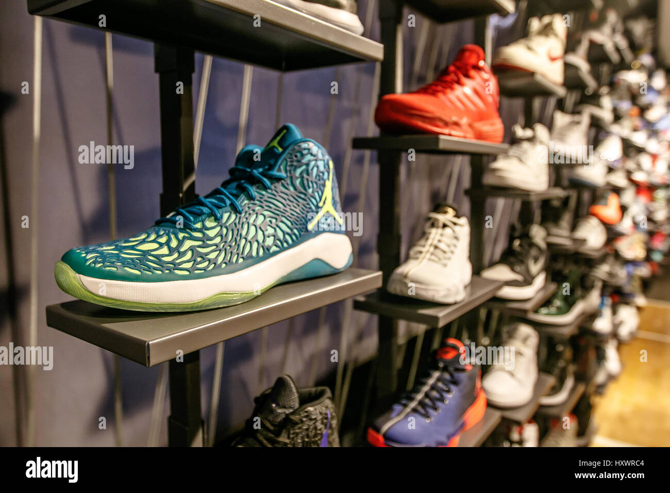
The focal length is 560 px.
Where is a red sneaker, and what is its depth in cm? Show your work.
Pixel: (448, 103)
Opposite edges: (374, 120), (499, 89)
Size in pixels = √((499 - 374)² + (120 - 89)²) = 129 px
Physical size ≈ 20.5 cm
Depth = focal length · physical size / size in pixels = 560 · 20.5 / 129 = 89.0 cm
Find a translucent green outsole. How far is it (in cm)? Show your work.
Pixel: (205, 303)
Opposite edges: (62, 290), (350, 263)
Size in pixels = √((350 - 62)² + (290 - 263)²) = 289 px
Physical size ≈ 27.8 cm
Depth = focal length · physical size / size in pixels = 560 · 27.8 / 289 = 53.9 cm
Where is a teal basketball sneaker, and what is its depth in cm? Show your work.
Pixel: (224, 236)
Opposite edges: (67, 293), (337, 192)
Size in pixels = √((337 - 67)² + (293 - 192)²) = 288 px
Physical size ≈ 31.2 cm
Depth = focal length · physical size / size in pixels = 560 · 31.2 / 288 = 60.7 cm
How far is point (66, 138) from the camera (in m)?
0.711
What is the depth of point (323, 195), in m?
0.708
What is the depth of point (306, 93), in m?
1.048
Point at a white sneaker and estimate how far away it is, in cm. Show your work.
Pixel: (437, 261)
Opposite edges: (418, 298), (458, 217)
Size in pixels = √((458 - 418)² + (298 - 217)²) = 90 px
Physical size ≈ 14.4 cm
Depth = focal length · physical size / size in pixels = 560 · 14.4 / 90 = 89.6 cm
